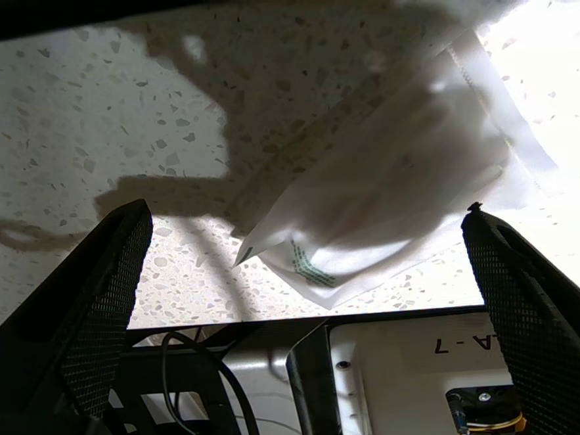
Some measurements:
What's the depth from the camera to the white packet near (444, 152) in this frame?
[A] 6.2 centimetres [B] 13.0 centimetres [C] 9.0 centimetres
B
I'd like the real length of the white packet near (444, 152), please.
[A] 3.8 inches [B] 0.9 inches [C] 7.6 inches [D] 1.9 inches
A
